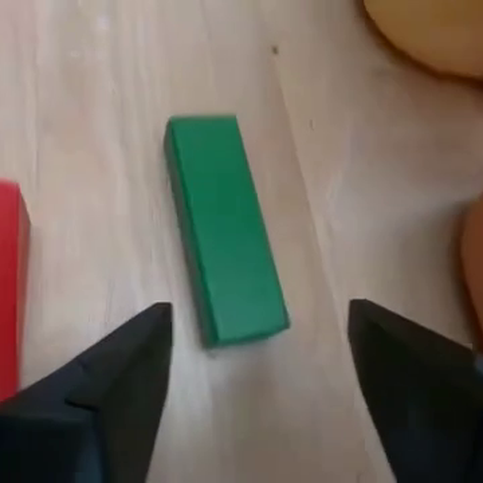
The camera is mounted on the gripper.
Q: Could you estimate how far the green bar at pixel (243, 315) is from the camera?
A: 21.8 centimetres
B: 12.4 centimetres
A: B
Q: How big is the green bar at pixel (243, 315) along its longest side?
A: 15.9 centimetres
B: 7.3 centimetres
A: B
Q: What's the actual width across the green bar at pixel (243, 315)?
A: 2.5 centimetres
